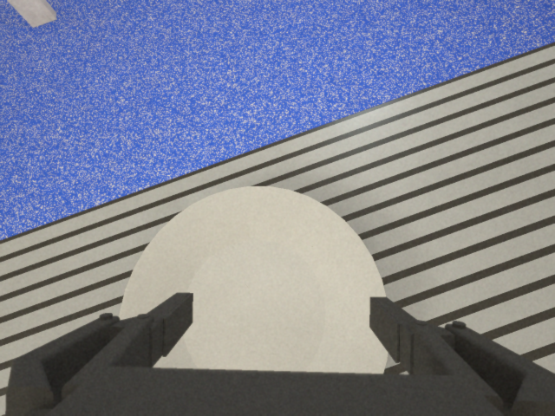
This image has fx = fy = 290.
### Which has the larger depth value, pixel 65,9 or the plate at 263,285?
pixel 65,9

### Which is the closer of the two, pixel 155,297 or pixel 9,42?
pixel 155,297

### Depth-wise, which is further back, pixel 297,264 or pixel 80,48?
pixel 80,48

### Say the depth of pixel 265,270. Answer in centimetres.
27.1 cm

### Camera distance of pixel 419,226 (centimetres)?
27.2 cm

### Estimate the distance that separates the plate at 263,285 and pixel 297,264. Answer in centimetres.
3.7 cm

